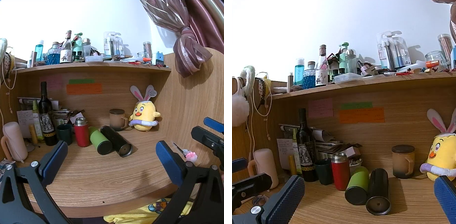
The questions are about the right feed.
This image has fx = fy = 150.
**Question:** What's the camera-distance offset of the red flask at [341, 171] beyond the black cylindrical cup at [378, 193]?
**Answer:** 134 millimeters.

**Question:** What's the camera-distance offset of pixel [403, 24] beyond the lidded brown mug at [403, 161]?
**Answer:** 81 millimeters.

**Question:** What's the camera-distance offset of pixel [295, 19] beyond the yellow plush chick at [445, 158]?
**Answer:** 464 millimeters.

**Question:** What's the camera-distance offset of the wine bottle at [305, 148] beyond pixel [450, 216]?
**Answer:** 506 millimeters.

